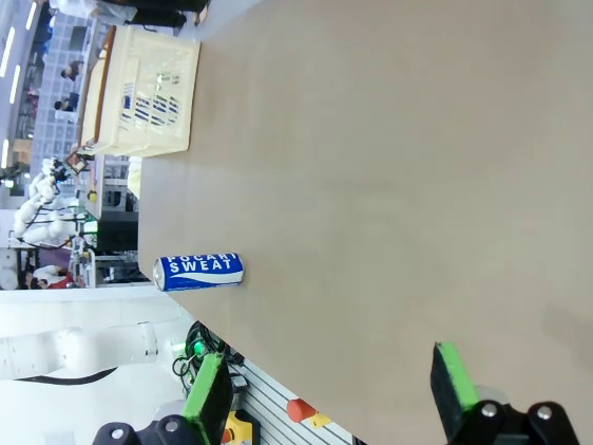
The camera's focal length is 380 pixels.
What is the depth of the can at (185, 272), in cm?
53.8
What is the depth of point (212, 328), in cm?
65.7
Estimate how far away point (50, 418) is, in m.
1.158
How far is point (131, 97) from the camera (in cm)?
65.8
